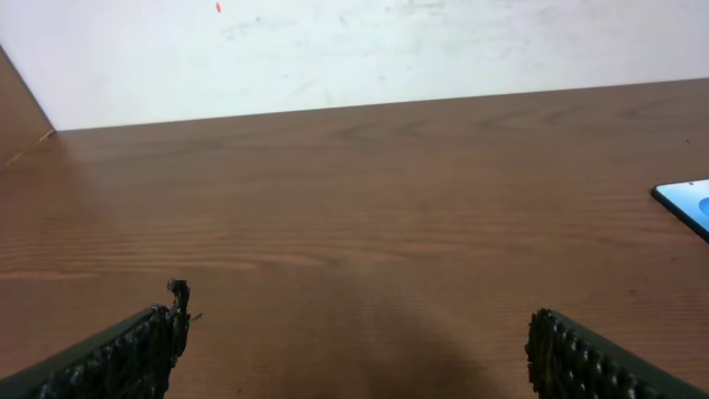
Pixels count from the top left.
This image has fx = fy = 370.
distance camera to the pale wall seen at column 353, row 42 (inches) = 21.1
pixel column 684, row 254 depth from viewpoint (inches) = 11.6
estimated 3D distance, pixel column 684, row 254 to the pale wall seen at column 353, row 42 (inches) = 18.1
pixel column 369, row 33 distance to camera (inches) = 20.8
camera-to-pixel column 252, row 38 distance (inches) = 21.1
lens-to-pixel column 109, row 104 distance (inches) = 23.7
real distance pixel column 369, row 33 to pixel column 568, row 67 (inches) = 12.2
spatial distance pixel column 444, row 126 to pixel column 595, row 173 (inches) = 7.6
